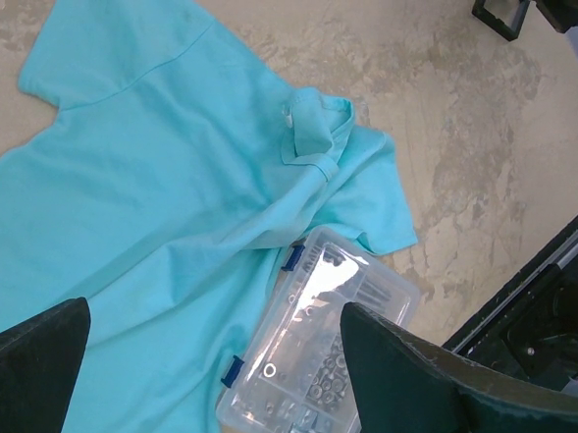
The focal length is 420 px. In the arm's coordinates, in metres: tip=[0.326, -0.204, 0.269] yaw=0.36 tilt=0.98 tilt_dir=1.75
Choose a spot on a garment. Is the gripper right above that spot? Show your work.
Garment: pixel (138, 213)
Where the gripper would land: (155, 293)
Gap right in the picture ≈ -0.015 m
Gap up in the picture ≈ 0.072 m
Picture right, in the arm's axes = (cos(yaw), sin(yaw)) = (cos(0.36), sin(0.36)) = (0.936, 0.352)
Picture up, in the arm's axes = (-sin(yaw), cos(yaw)) = (-0.352, 0.936)
Move = gap right * picture right + gap up * picture up = -0.015 * (0.936, 0.352) + 0.072 * (-0.352, 0.936) = (-0.039, 0.062) m
New position = tip + move = (0.326, -0.204) + (-0.039, 0.062) = (0.287, -0.142) m
Length of the move = sqrt((-0.039)^2 + 0.062^2) = 0.073 m
Lined up (within 0.02 m)? 0.073 >= 0.02, so no
